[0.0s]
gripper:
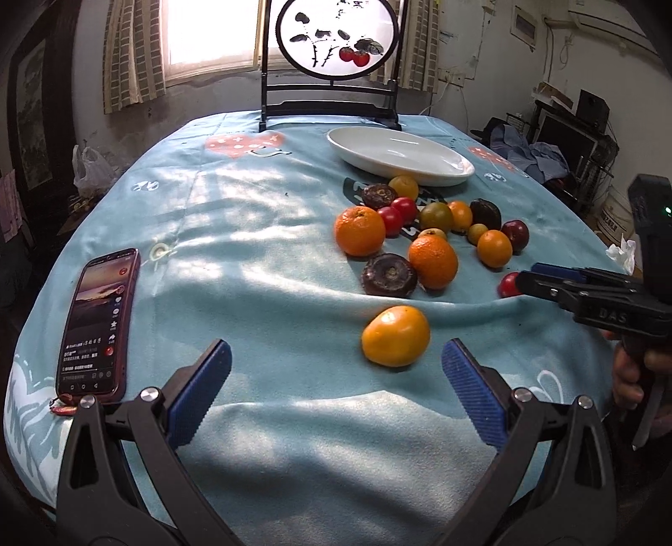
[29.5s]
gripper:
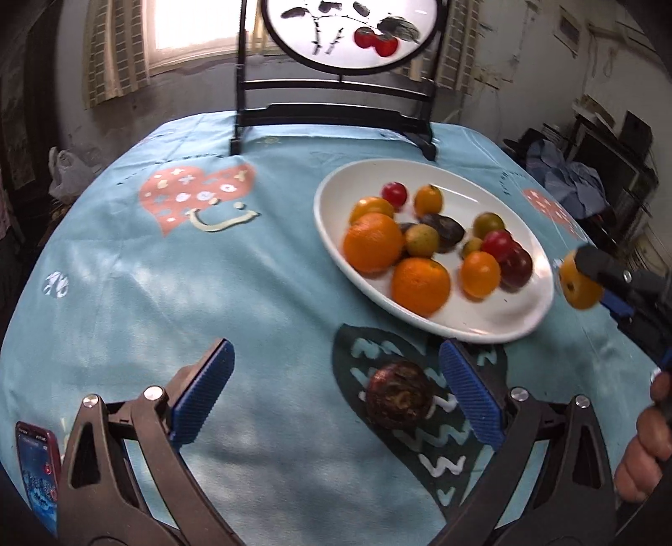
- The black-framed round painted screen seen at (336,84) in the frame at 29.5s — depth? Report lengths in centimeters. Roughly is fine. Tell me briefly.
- Estimated at 36 cm.
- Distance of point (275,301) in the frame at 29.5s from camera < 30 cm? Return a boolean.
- True
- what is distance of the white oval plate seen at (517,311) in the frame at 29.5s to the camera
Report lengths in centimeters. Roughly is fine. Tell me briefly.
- Looks like 19 cm.
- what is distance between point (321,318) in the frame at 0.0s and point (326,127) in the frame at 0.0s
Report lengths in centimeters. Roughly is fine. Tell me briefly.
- Estimated: 51 cm.
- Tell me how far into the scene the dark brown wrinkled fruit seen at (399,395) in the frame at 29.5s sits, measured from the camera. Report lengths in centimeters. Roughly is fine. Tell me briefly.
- Roughly 13 cm from the viewpoint.
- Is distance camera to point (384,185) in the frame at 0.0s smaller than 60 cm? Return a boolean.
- True
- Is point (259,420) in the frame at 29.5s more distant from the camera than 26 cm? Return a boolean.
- False
